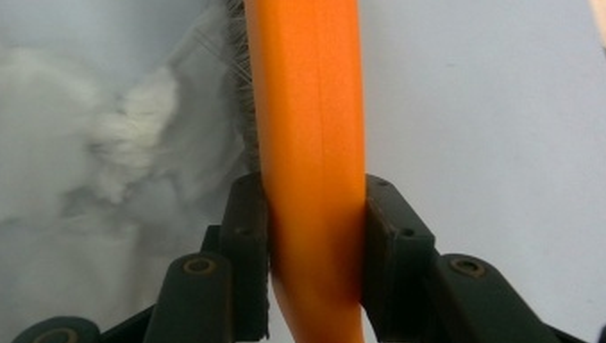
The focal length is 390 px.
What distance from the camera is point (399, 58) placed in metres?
0.175

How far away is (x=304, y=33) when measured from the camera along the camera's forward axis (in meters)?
0.080

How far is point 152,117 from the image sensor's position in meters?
0.129

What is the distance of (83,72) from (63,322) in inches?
3.77

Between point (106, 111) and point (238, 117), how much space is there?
4.4cm

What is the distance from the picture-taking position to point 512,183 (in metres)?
0.200

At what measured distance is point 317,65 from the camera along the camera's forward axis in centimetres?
8.1

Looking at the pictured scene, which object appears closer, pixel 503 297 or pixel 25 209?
pixel 503 297

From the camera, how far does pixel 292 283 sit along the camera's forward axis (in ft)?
0.297

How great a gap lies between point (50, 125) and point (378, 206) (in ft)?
0.346

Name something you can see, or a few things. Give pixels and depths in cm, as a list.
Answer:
- brush (308,131): 8.3 cm

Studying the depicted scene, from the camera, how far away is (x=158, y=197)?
132 mm

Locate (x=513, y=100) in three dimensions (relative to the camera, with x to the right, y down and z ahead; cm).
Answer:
(10.3, -3.5, 20.0)

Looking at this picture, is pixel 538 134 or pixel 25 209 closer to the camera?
pixel 25 209

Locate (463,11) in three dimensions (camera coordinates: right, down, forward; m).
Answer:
(0.074, -0.074, 0.188)

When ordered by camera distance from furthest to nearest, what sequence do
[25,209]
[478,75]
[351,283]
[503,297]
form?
[478,75] > [25,209] > [351,283] > [503,297]

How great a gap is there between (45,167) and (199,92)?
0.188ft

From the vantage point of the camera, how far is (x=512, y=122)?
200 millimetres
